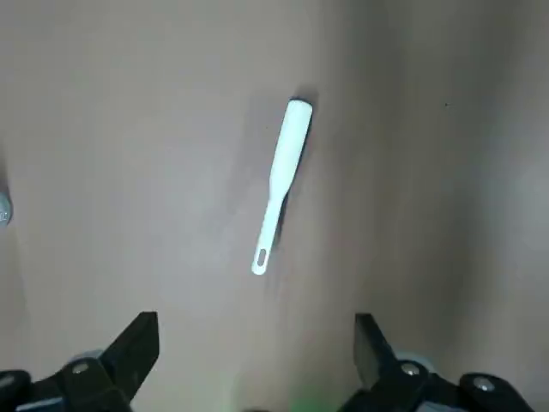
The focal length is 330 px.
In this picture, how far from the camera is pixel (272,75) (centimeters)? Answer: 53.9 cm.
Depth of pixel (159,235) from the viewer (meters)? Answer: Approximately 0.604 m.
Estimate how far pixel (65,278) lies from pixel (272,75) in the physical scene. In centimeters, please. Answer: 53.0 cm or so.
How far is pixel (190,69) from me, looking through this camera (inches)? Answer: That's 21.2 in.
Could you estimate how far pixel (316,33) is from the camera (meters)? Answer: Around 0.524 m.
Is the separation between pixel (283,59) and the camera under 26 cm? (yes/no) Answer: No
